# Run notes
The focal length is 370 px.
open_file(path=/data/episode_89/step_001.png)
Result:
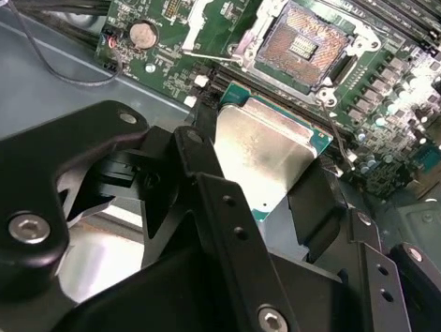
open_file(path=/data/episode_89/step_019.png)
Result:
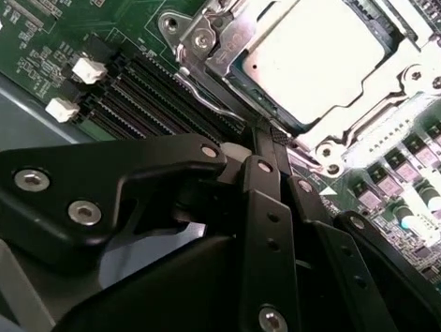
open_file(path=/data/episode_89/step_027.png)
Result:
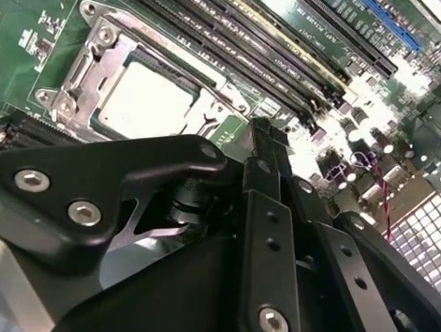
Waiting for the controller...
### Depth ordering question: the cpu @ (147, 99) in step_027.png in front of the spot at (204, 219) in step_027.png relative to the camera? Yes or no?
no

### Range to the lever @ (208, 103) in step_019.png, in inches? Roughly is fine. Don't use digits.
six inches

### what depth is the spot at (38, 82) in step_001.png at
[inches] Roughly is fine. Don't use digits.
ten inches

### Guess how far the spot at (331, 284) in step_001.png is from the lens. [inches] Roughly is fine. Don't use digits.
four inches

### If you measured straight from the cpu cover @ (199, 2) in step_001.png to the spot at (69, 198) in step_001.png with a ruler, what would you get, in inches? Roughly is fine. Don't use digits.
seven inches

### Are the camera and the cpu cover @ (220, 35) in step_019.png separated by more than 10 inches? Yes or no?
no

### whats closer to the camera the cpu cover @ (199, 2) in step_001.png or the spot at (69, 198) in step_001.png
the spot at (69, 198) in step_001.png

